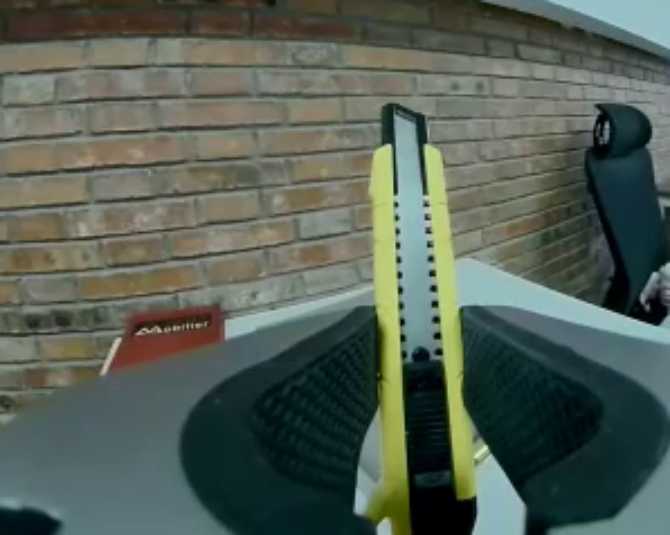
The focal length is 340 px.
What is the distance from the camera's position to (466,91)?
687 millimetres

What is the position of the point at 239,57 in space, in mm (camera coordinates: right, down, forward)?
(-191, -362, 536)

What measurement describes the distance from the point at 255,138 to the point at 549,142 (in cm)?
82.0

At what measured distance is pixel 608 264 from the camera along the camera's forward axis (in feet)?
3.588

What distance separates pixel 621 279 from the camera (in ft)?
2.535

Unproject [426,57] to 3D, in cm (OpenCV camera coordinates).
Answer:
(19.3, -46.1, 63.2)

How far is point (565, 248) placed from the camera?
962 millimetres

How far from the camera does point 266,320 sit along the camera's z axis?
67.4cm

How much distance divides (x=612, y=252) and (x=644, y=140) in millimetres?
420

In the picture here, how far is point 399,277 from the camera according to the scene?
0.357 ft

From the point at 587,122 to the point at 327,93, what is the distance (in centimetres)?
90.6

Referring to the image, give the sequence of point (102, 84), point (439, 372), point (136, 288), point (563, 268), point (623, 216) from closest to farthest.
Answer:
point (439, 372) → point (102, 84) → point (136, 288) → point (623, 216) → point (563, 268)

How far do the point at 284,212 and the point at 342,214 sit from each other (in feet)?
0.388

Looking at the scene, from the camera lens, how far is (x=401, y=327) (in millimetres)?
110

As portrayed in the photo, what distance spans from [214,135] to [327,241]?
0.295 meters

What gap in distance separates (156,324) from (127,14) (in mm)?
532

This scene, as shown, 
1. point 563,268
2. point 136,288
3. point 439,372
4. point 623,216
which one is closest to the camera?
point 439,372

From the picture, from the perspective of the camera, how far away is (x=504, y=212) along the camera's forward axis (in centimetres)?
83.0

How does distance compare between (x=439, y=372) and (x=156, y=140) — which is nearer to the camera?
(x=439, y=372)

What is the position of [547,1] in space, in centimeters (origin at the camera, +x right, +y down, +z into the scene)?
(50.6, -62.0, 53.4)

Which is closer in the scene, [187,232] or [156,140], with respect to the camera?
[156,140]

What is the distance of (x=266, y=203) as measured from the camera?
640mm

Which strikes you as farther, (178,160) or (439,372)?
(178,160)
